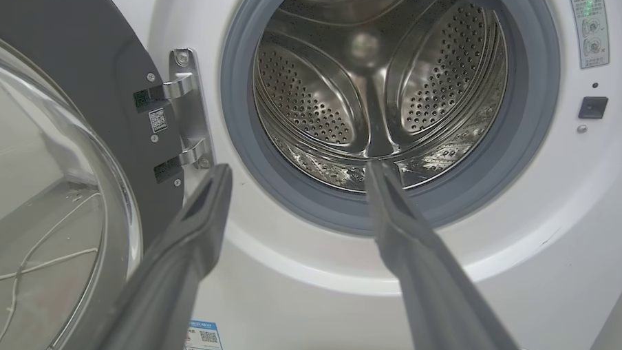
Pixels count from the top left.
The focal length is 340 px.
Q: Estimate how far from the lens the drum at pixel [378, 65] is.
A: The camera is separated from the drum at pixel [378, 65] by 70.4 cm.
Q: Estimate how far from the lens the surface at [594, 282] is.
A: The camera is separated from the surface at [594, 282] by 41.4 cm.
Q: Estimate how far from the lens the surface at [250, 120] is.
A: The camera is separated from the surface at [250, 120] by 38.4 cm.
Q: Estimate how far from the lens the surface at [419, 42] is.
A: The camera is separated from the surface at [419, 42] by 67.9 cm.
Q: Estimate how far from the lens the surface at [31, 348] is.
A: The camera is separated from the surface at [31, 348] by 27.4 cm.
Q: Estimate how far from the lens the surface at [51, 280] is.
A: The camera is separated from the surface at [51, 280] by 27.9 cm.
